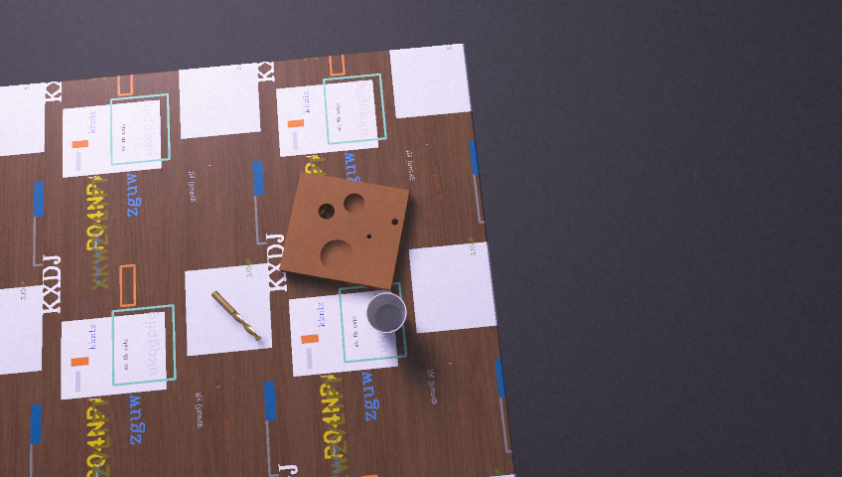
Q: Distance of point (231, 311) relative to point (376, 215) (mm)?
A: 211 mm
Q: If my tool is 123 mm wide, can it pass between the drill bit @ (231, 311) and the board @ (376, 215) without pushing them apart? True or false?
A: false
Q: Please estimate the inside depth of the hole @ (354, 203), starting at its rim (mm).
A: 7 mm
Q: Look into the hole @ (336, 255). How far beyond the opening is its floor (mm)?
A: 5 mm
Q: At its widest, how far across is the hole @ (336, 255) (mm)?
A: 40 mm
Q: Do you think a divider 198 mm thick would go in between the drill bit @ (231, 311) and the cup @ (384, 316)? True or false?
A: false
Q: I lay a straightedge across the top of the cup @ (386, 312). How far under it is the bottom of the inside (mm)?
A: 45 mm
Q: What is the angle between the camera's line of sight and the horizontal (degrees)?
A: 77°
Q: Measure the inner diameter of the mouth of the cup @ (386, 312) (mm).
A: 45 mm
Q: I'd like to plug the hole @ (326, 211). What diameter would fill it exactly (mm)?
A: 20 mm
